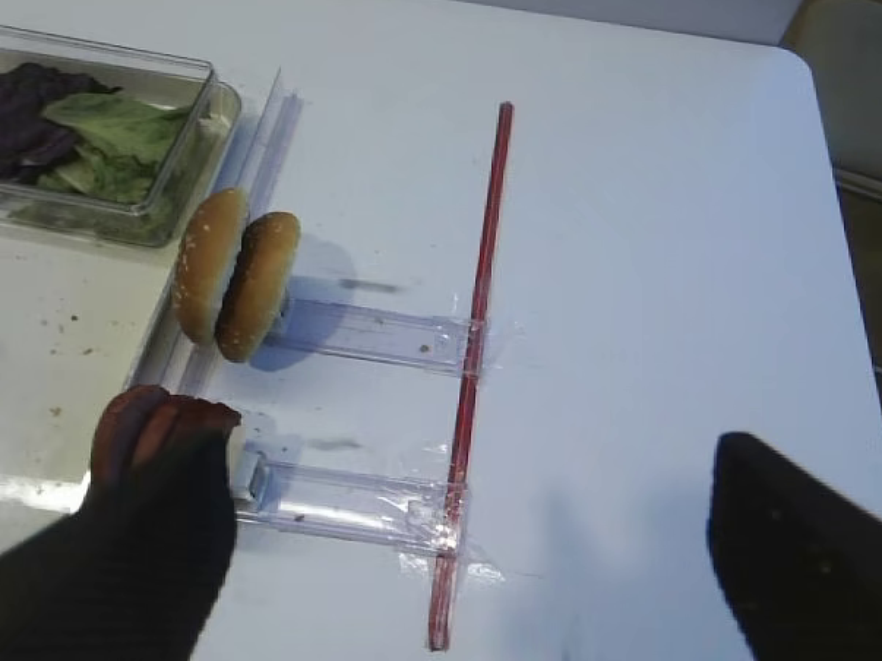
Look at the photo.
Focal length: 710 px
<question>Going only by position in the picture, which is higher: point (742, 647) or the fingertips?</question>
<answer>the fingertips</answer>
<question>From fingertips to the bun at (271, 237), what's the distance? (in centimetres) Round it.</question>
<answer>31 cm</answer>
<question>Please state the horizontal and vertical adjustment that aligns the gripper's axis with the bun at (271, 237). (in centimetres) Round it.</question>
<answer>left 11 cm, down 5 cm</answer>
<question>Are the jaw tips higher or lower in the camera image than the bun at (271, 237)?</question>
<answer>lower</answer>
